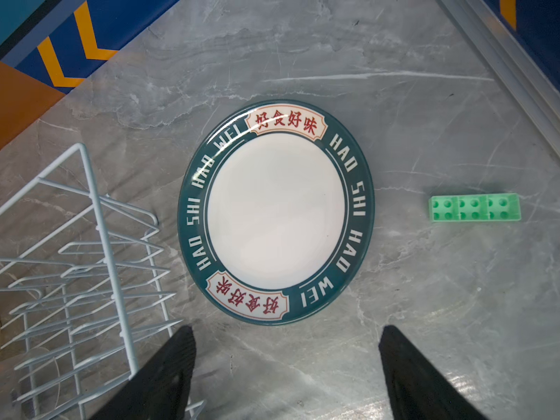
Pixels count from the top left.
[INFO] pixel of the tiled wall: not in the image
